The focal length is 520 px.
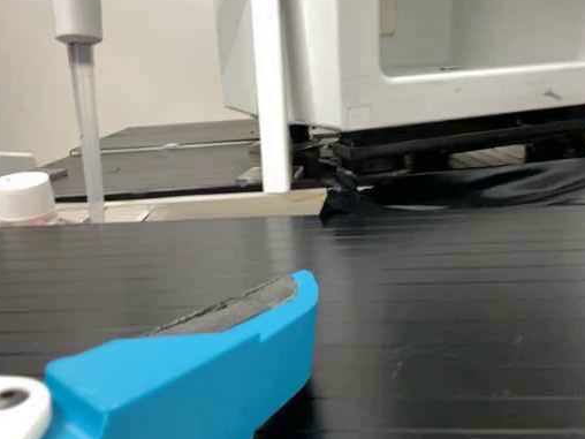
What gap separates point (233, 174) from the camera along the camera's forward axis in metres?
0.478

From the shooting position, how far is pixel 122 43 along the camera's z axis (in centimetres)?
105.5

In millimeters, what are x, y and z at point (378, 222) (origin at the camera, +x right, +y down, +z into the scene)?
(52, 2, 313)

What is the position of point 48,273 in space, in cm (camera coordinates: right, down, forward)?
(-12.6, 2.8, 27.4)

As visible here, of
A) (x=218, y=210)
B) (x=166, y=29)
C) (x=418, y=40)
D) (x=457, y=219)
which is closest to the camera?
(x=457, y=219)

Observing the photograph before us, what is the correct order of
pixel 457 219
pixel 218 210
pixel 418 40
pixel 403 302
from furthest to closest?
1. pixel 418 40
2. pixel 218 210
3. pixel 457 219
4. pixel 403 302

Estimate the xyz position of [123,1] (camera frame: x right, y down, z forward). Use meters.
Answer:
(-0.332, -0.429, 1.032)

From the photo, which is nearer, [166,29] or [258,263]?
[258,263]

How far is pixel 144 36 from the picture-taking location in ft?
3.444

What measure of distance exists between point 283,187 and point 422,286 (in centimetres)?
16.6

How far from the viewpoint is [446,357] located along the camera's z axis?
0.581 ft

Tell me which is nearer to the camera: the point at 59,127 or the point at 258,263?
the point at 258,263

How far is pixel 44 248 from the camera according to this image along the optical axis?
310mm

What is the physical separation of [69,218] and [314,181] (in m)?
0.193

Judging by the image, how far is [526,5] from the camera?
0.540 meters

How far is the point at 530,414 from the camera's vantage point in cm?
14.9

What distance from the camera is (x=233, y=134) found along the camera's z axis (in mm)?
734

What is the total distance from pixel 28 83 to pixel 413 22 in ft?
2.713

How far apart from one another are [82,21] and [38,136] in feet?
2.839

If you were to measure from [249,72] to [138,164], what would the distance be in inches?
6.09

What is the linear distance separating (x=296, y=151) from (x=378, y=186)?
0.529 ft

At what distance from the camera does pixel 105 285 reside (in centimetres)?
25.5

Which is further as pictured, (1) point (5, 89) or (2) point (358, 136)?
(1) point (5, 89)
